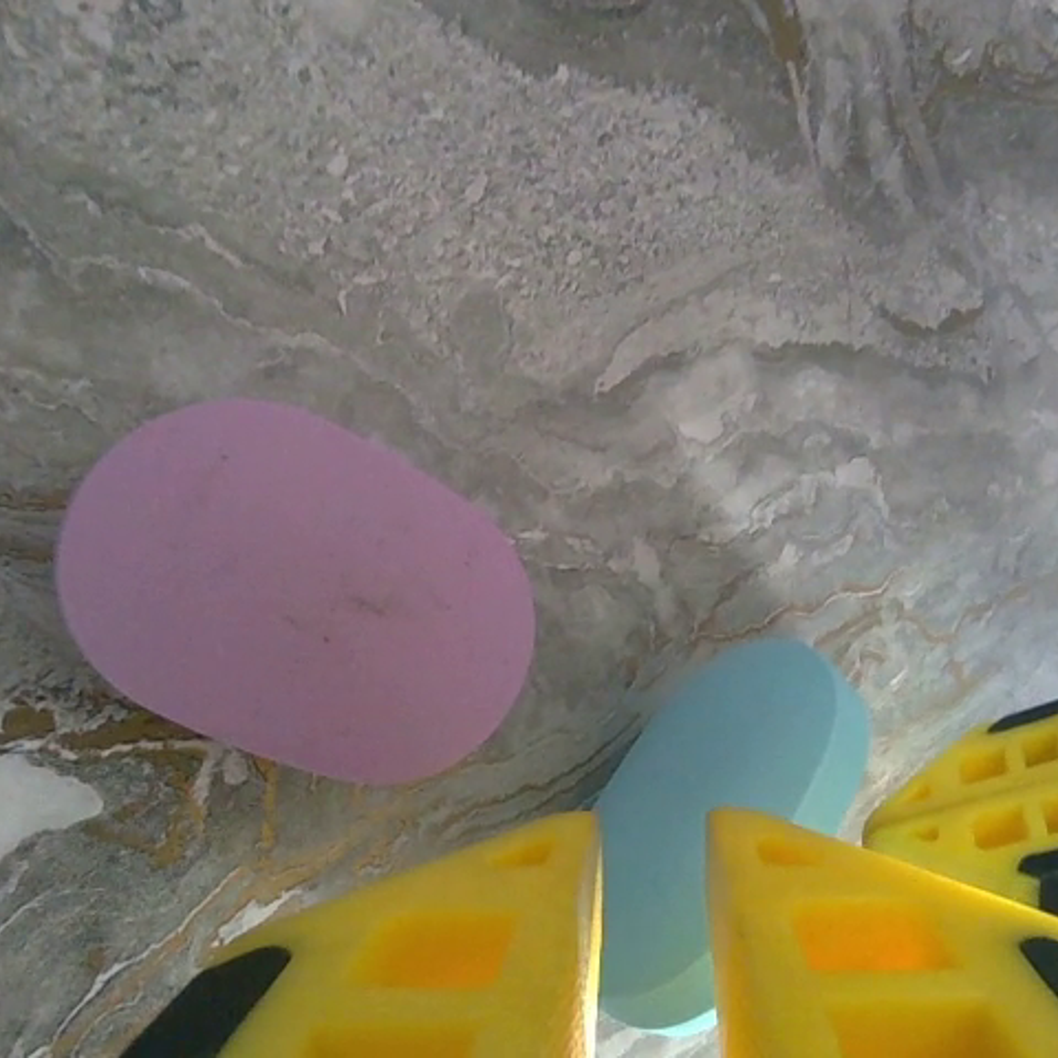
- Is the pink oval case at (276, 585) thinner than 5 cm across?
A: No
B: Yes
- B: Yes
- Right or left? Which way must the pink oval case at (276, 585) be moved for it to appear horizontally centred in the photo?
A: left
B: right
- B: right
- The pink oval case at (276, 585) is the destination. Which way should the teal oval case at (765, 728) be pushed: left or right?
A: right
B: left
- B: left
